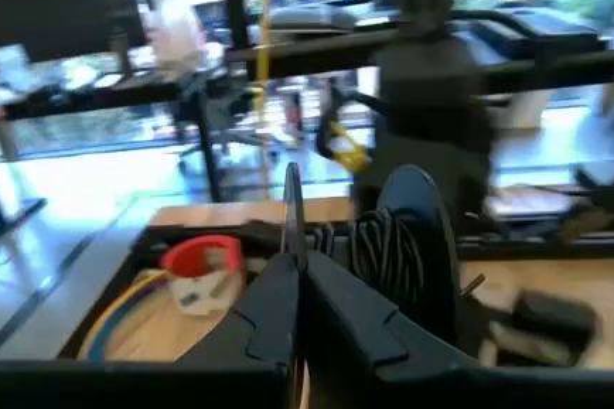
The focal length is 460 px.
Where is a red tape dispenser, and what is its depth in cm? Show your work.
Pixel: (204, 262)
Endpoints: (169, 285), (244, 264)
Apparent span = √((244 − 169)² + (285 − 264)²) = 78 px
Actual span ≈ 8.6 cm
Depth = focal length × actual span ÷ apparent span = 460 × 8.6 ÷ 78 = 50.7 cm
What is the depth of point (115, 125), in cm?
368.2
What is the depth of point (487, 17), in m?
1.013
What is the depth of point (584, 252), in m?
0.491
